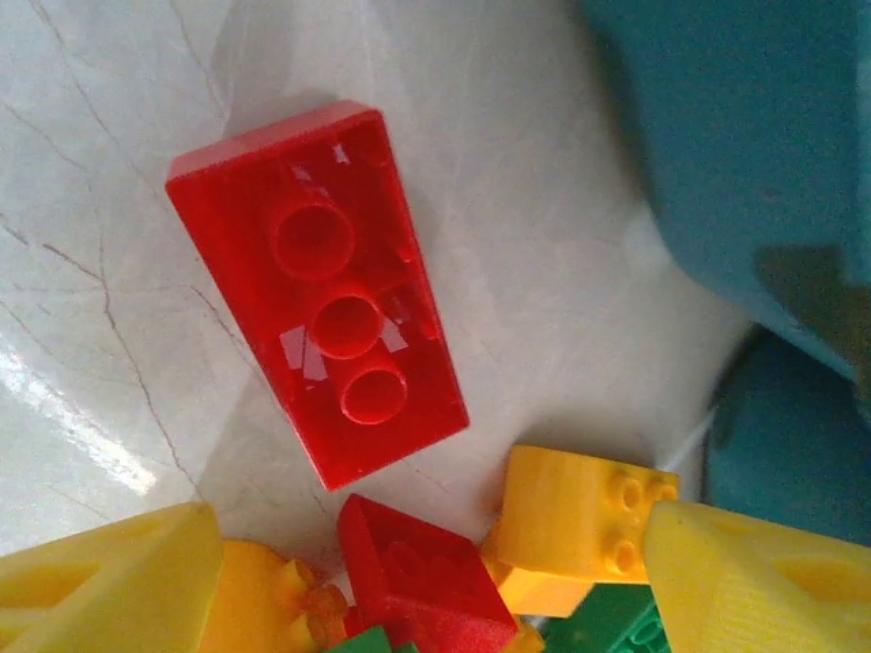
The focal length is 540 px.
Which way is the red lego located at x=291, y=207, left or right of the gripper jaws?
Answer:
left
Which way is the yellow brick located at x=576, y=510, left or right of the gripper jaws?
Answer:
right
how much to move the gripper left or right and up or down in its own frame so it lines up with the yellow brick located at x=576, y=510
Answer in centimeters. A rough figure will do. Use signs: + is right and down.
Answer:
(4, 3)
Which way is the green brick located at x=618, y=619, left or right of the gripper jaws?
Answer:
right
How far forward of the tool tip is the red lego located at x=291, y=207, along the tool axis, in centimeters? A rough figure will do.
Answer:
1
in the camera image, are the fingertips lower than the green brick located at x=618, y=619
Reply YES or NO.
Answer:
NO
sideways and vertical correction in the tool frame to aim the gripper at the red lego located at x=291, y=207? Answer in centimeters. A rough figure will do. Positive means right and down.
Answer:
(-2, -5)
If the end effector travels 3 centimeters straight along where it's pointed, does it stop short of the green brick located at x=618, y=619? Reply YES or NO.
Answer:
YES
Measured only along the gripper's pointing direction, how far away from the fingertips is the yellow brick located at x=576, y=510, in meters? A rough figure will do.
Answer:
0.04
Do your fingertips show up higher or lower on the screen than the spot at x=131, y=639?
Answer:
higher
